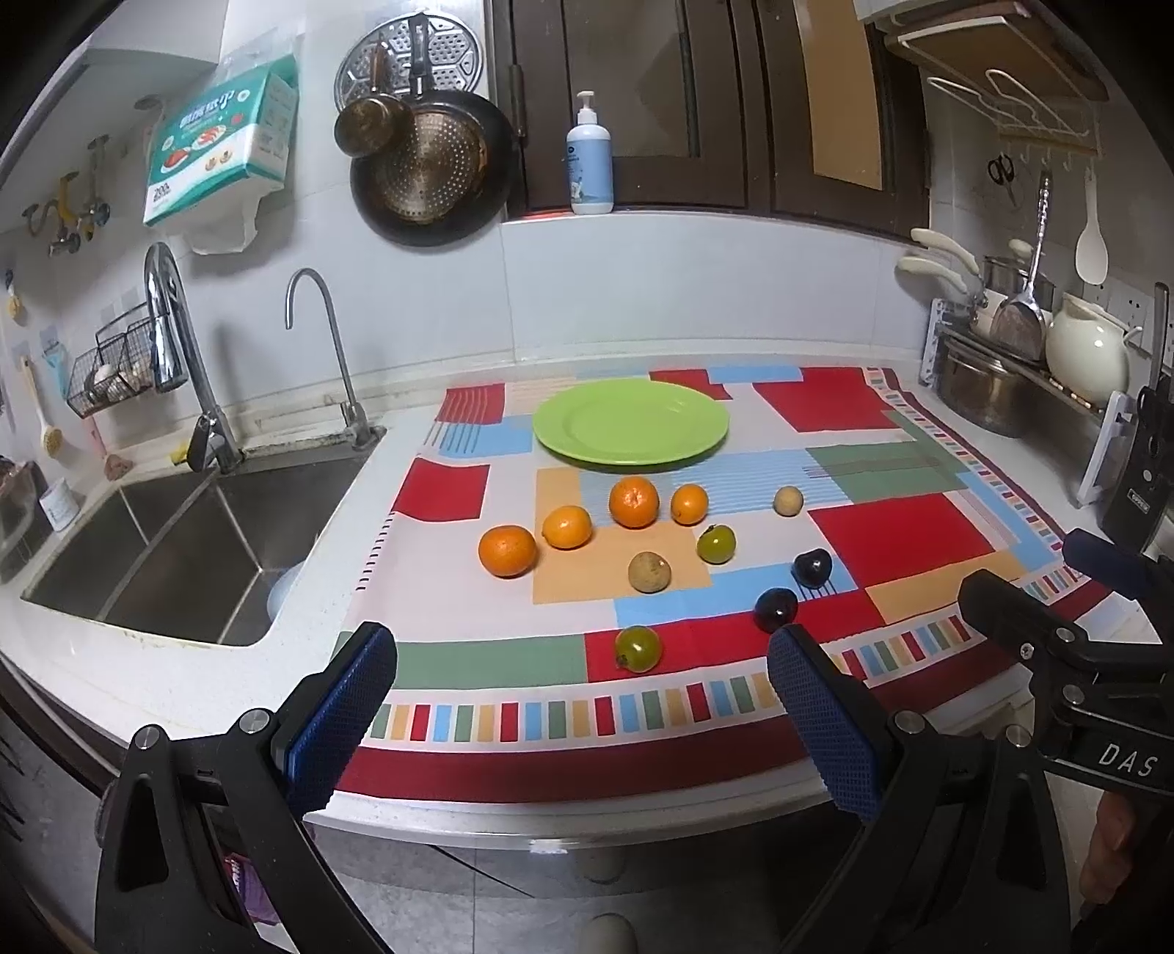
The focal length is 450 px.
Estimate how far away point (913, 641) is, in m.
0.237
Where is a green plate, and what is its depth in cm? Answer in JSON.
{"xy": [632, 423], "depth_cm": 51.4}
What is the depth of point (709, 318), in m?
0.597
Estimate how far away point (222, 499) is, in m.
0.561
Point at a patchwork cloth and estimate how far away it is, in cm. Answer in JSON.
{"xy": [881, 529], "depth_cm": 33.5}
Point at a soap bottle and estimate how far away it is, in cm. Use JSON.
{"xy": [589, 158], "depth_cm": 46.4}
